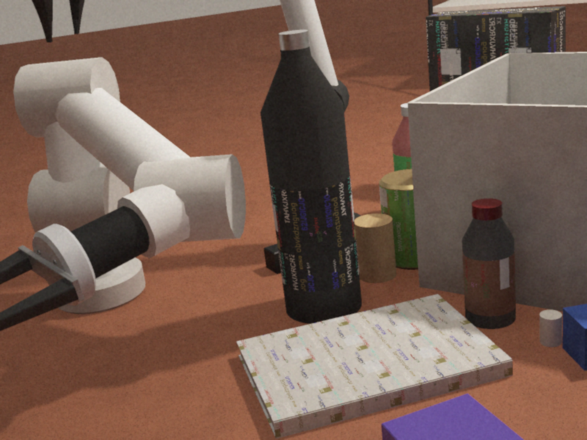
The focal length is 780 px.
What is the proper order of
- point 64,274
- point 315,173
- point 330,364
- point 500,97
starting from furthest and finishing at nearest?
point 500,97 → point 315,173 → point 330,364 → point 64,274

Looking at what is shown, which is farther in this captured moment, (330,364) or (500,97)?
(500,97)

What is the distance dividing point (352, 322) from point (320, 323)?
3.4 centimetres

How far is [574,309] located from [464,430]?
192 millimetres

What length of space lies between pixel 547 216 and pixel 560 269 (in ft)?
0.19

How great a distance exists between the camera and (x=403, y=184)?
93.3cm

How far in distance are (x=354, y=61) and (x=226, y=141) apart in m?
0.98

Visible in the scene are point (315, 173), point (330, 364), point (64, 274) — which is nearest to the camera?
point (64, 274)

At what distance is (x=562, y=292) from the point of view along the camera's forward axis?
32.05 inches

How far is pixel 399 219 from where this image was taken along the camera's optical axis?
942mm

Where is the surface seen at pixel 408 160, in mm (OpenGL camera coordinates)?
(160, 83, -1087)

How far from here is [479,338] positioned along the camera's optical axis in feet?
2.48

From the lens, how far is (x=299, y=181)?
802 mm

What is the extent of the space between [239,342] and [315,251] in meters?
0.12

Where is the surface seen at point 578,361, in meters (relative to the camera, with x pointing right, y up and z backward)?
(0.264, -0.132, -0.722)

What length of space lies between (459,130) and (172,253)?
47.6 cm

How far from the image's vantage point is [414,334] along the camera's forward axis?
777 millimetres

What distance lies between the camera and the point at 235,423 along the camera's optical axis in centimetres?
69.7

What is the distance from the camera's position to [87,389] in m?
0.78

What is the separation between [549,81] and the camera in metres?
1.04

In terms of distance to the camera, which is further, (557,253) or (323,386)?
(557,253)

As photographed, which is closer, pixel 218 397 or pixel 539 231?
pixel 218 397

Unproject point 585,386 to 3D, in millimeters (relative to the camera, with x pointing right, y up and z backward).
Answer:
(259, -147, -690)
